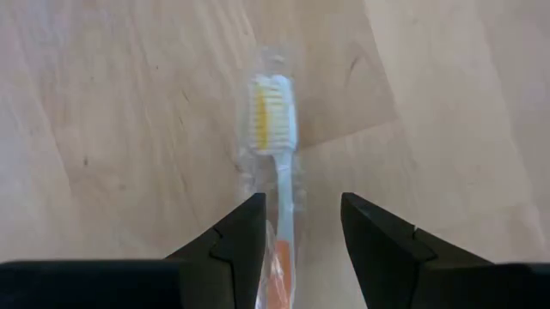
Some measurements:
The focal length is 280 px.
distance from camera to the spot at pixel (221, 25)?

4.6 inches

distance from camera to the wrapped white-and-orange toothbrush at (277, 154)?

4.7 inches

distance from camera to the spot at pixel (50, 54)?

4.6 inches

